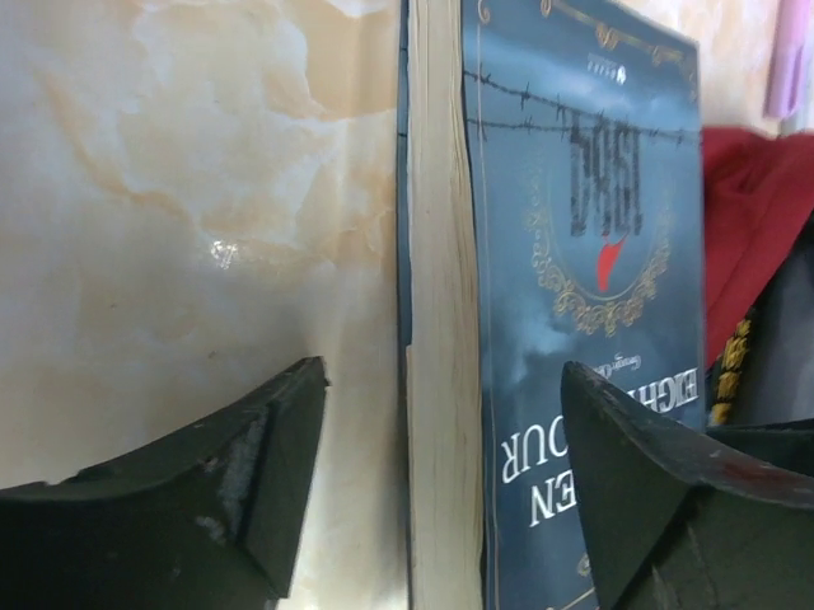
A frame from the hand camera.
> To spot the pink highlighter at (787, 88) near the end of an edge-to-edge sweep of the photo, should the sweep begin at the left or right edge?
left
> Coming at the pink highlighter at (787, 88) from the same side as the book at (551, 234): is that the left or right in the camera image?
left
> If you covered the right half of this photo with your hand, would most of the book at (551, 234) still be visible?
no
